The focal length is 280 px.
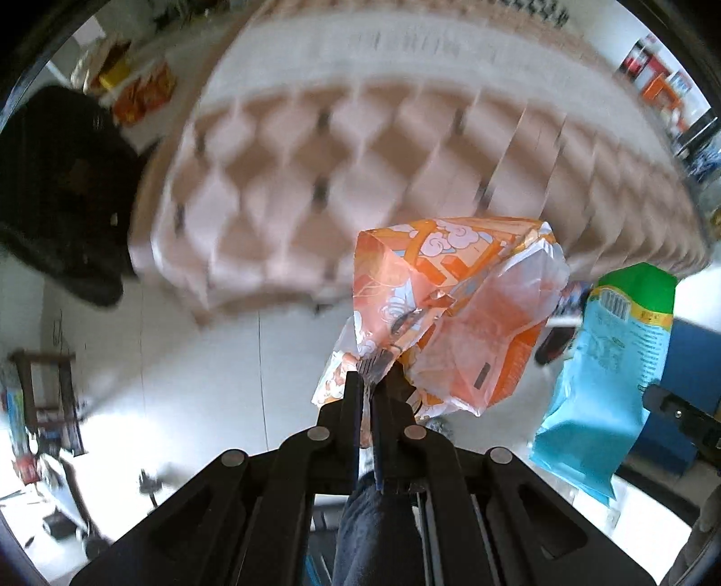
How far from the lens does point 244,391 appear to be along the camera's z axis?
2.927 feet

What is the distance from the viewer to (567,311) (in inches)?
24.14

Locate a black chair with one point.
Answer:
[59, 189]

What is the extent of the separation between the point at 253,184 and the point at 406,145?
14.3cm

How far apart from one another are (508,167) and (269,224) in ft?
0.753

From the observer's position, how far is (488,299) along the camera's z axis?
4.48 inches

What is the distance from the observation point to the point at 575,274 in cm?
33.0

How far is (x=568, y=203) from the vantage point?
0.695 feet

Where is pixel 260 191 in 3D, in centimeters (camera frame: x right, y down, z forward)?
(-9.0, -10.0, 21.3)

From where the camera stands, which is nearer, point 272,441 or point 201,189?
point 201,189

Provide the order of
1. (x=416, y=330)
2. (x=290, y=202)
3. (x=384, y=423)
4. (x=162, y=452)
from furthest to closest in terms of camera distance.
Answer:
1. (x=162, y=452)
2. (x=290, y=202)
3. (x=416, y=330)
4. (x=384, y=423)

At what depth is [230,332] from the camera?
3.061 feet

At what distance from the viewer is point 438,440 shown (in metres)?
0.072

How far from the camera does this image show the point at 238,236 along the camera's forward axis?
0.225 m

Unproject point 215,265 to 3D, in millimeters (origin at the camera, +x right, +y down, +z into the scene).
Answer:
(-151, -42, 251)

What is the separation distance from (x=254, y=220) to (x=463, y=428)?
0.936 m

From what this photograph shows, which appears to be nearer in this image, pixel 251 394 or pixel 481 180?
pixel 481 180

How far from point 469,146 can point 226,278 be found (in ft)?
0.941
